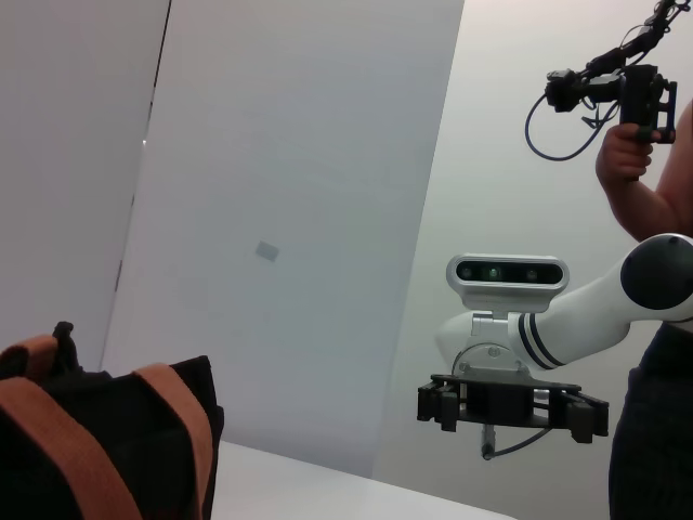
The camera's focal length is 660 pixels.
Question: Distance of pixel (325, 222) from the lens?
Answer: Roughly 89.9 centimetres.

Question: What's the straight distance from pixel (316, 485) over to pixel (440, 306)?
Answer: Roughly 123.8 centimetres.

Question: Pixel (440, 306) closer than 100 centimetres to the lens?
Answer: No.

